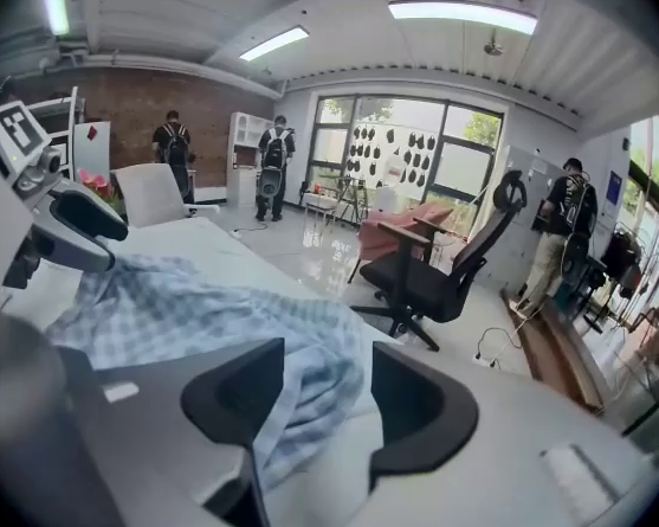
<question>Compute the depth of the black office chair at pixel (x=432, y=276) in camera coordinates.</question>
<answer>3.3 feet</answer>
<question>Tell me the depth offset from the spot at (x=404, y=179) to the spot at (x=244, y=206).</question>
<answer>1.9 feet</answer>
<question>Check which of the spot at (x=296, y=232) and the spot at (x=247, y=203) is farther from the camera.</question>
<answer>the spot at (x=247, y=203)</answer>
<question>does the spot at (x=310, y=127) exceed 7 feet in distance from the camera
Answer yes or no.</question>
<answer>yes</answer>
